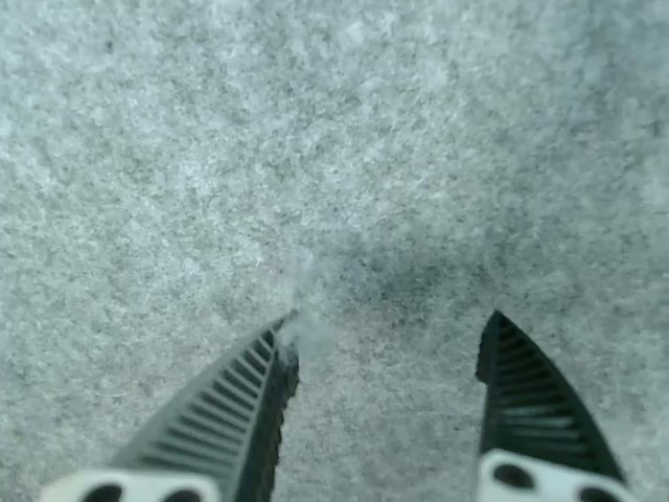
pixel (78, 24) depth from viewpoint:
11.4 centimetres.
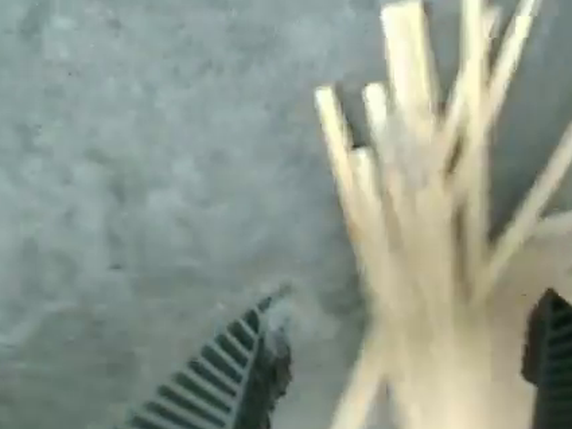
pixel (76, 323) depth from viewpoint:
20.7 centimetres.
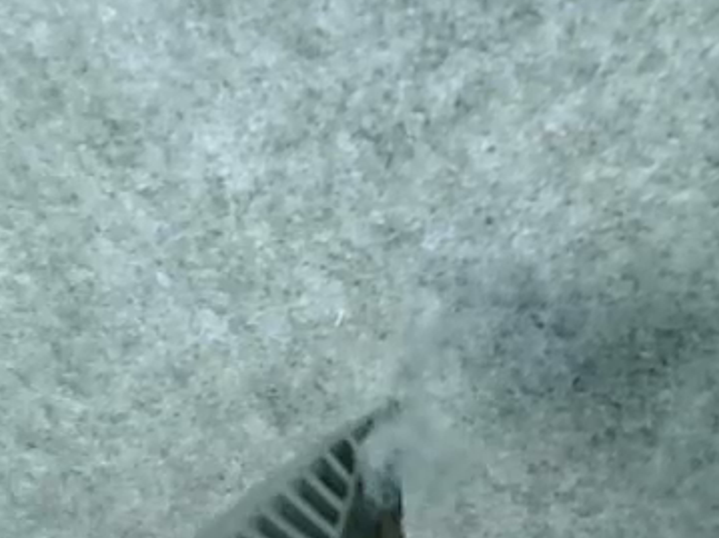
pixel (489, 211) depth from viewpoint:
13.5 centimetres.
